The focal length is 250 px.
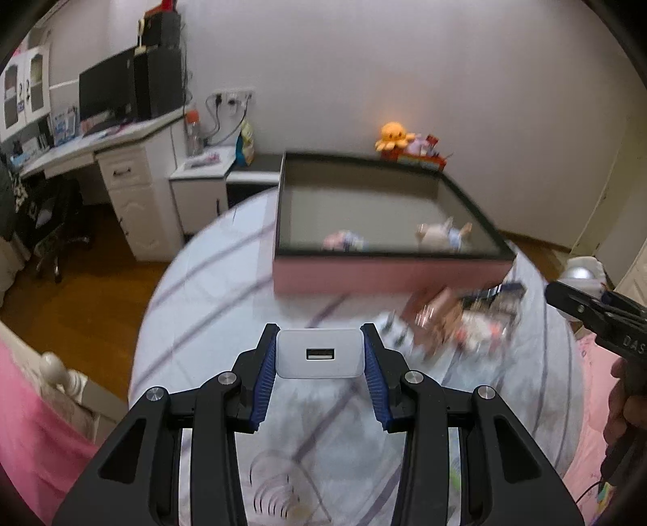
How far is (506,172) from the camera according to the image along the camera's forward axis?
1.353 m

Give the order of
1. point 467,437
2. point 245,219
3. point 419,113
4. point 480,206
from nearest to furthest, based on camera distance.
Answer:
point 467,437
point 245,219
point 419,113
point 480,206

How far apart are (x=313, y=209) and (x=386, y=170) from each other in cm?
16.0

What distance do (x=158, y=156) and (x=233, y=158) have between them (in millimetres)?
397

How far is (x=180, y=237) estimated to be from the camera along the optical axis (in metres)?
1.227

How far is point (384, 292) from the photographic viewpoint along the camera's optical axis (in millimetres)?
247

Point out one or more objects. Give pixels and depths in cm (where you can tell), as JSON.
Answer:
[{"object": "white USB charger", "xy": [318, 358], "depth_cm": 9.8}, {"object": "monitor", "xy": [109, 91]}, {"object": "orange plush octopus", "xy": [394, 136], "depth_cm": 110.7}, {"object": "round table", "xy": [202, 308], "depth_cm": 21.1}]

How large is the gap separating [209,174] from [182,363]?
42.00 inches

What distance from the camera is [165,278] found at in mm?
235

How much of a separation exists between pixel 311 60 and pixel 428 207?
1141mm

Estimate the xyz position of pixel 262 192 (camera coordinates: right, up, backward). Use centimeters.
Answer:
(-26.1, 34.9, -112.2)

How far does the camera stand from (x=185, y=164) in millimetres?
1081

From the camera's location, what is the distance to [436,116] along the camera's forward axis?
1.155m

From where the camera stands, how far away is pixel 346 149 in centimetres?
132.9

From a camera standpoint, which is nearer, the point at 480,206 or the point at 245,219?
the point at 245,219

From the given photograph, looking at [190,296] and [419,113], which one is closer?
[190,296]

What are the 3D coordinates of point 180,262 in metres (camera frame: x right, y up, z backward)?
(-0.153, 0.004, -0.250)

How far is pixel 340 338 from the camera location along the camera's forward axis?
0.101 meters
